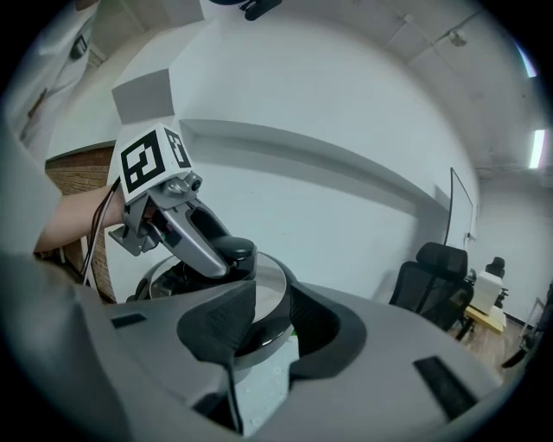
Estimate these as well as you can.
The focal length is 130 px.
In this image, the depth of the spot at pixel [362, 183] is roughly 689 mm.
Comparing how far the spot at pixel [286, 143] and the spot at pixel [318, 230] are from the camera, the farther is the spot at pixel [318, 230].
Comparing how far the spot at pixel [211, 201] and the spot at pixel [379, 242] are from the camera, the nearer is the spot at pixel [211, 201].
The distance between the lens and the spot at pixel [232, 183] is 609 mm.
